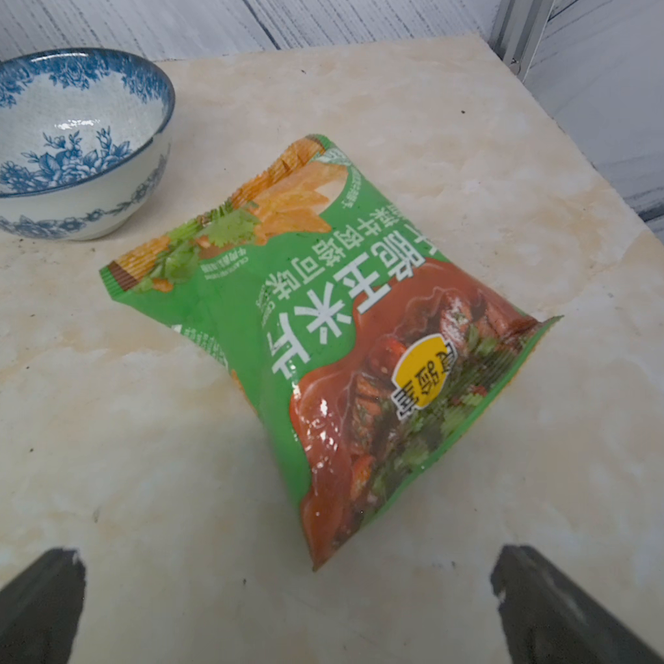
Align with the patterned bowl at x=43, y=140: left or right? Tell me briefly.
It's left for the patterned bowl.
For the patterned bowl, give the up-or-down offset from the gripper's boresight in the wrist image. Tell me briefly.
54mm up in the wrist view.
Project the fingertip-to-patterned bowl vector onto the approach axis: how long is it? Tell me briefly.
That'd be 195mm.
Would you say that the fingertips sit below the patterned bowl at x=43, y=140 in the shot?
Yes.
